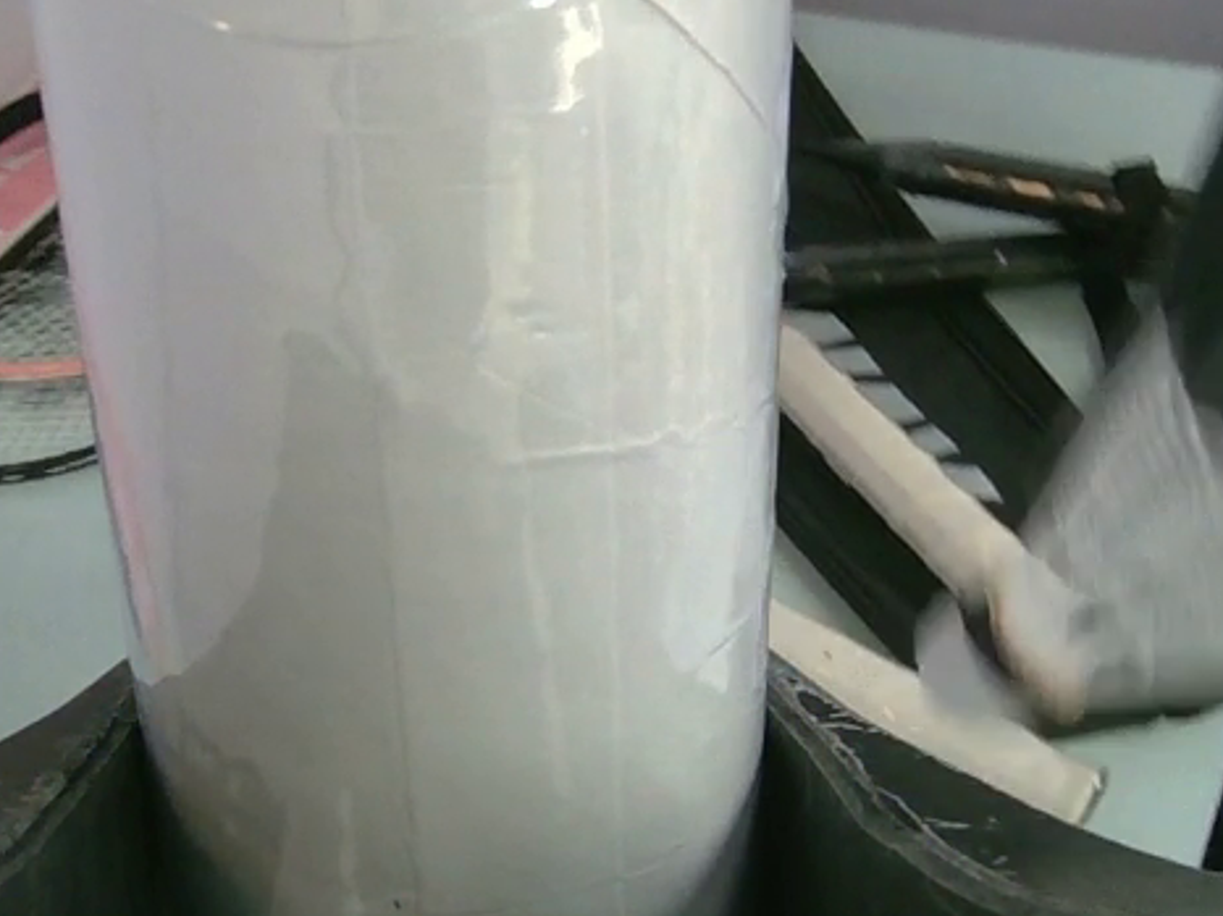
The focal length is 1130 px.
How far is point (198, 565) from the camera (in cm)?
8.5
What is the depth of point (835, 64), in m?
0.656
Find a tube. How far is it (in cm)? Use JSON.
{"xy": [418, 93], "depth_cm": 7.0}
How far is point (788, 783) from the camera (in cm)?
10.5
